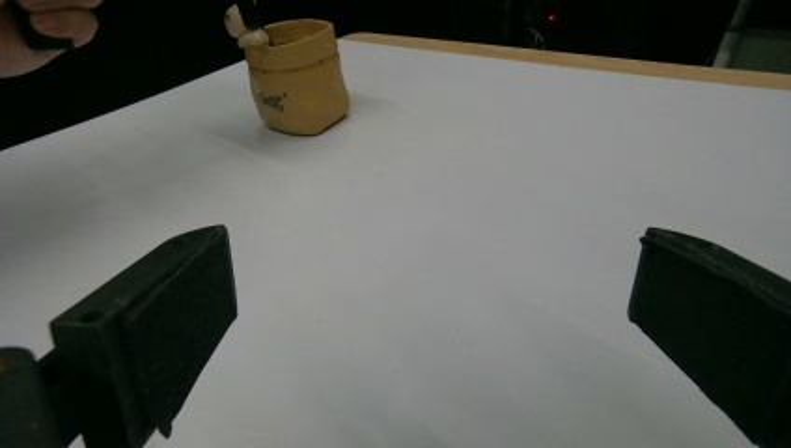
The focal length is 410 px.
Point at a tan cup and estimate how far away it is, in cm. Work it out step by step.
Position in the image: (297, 86)
Edges: (253, 88), (340, 68)
Span in pixels = √((340 - 253)² + (88 - 68)²) = 89 px
Real span ≈ 7.4 cm
Depth = focal length · real span / span in pixels = 410 · 7.4 / 89 = 34.1 cm
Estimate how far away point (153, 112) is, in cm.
43.5
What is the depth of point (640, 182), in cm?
23.9
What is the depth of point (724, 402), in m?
0.07
